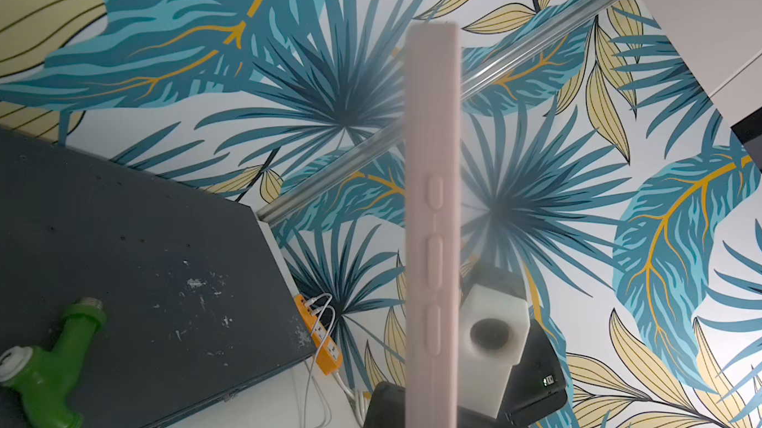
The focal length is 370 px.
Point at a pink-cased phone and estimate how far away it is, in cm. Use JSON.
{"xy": [430, 282], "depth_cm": 7.5}
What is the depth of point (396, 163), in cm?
84.3
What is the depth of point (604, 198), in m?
0.76
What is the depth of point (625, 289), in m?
0.75
